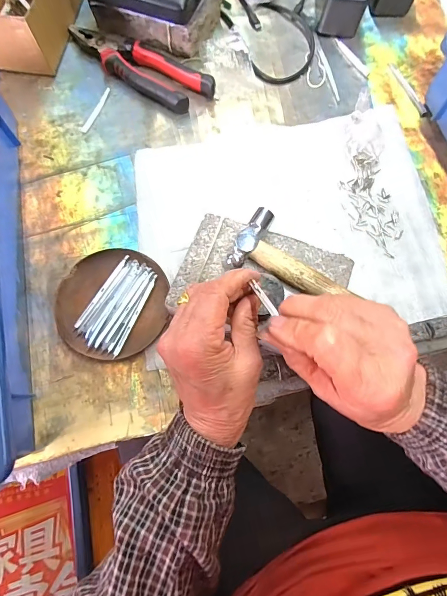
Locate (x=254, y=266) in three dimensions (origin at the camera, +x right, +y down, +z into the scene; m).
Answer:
(0.028, -0.029, 0.311)

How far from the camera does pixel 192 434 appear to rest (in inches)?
9.32

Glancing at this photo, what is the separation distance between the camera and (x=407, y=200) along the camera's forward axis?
1.319 ft

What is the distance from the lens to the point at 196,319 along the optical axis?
22.0cm

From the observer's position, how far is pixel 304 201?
407 millimetres

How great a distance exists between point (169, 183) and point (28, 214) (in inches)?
6.57

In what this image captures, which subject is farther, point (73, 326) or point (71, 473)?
point (71, 473)

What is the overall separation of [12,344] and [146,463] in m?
0.17

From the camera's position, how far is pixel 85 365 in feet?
1.15

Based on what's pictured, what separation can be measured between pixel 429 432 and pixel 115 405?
0.881 ft

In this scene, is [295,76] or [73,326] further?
[295,76]

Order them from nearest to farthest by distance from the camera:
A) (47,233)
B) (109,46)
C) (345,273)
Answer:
(345,273) < (47,233) < (109,46)

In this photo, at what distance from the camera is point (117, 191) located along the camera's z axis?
1.325 feet

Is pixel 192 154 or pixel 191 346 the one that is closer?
pixel 191 346

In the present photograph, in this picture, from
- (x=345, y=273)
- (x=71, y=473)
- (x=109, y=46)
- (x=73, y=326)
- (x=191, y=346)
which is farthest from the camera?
(x=71, y=473)

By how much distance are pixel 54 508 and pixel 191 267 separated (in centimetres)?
49.5

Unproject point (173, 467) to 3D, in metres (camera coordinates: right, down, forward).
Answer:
(-0.034, 0.116, 0.234)

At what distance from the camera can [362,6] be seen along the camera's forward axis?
1.464ft

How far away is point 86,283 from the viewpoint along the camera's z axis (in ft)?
1.19

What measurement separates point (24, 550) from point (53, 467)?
0.34 m

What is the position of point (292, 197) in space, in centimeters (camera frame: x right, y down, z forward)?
(8.2, -11.9, 40.9)

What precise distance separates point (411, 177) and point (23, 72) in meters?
0.51

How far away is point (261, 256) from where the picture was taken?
299 millimetres
